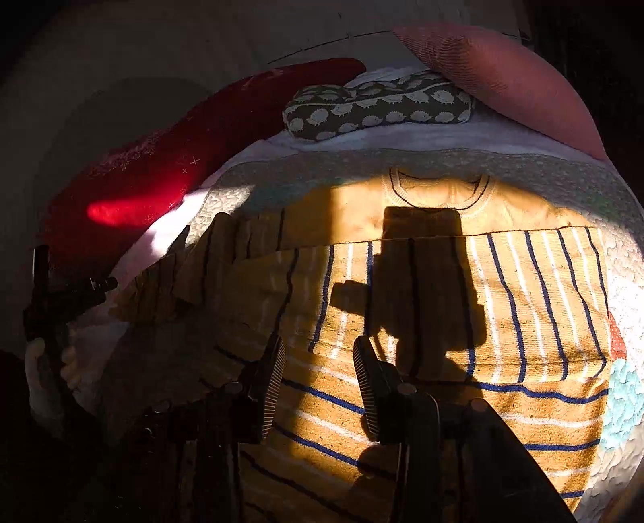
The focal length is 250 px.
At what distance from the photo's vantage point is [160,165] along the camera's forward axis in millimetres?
462

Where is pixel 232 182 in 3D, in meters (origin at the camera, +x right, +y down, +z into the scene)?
(-0.176, -0.192, 0.461)

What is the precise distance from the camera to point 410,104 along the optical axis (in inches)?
14.21

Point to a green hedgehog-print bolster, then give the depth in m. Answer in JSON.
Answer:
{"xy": [378, 108], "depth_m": 0.382}

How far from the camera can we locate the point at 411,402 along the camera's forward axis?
68 millimetres

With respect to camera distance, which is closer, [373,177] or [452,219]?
[452,219]

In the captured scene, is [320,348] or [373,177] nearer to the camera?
[320,348]

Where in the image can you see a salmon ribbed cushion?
(503,76)

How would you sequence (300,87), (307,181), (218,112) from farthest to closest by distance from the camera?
(300,87) → (218,112) → (307,181)

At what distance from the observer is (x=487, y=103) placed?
28.6cm

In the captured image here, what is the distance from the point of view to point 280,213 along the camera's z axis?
33.5cm

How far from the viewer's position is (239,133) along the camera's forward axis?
0.54 m

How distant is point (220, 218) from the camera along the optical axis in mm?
329

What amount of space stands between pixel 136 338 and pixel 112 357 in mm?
74

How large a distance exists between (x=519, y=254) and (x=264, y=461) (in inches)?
11.18

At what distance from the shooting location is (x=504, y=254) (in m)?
0.18

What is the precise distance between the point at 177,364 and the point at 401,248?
288mm

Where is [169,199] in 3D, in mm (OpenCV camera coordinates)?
(-381, -197, 530)

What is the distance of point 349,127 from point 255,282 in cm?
36.4
